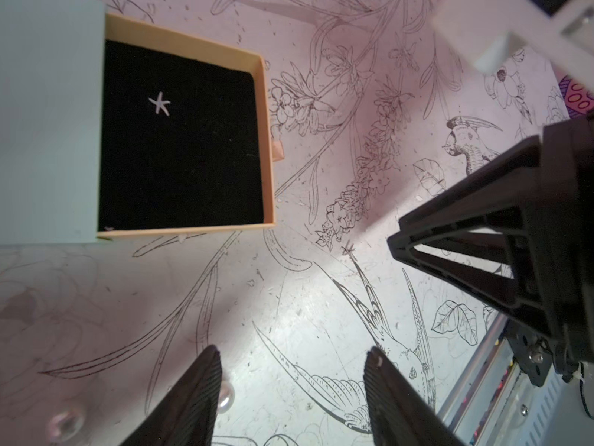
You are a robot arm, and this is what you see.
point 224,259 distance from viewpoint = 14.7 centimetres
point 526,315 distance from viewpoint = 12.1 centimetres
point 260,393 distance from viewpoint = 15.0 centimetres
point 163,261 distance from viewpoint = 13.3 centimetres
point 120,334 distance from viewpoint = 12.2 centimetres
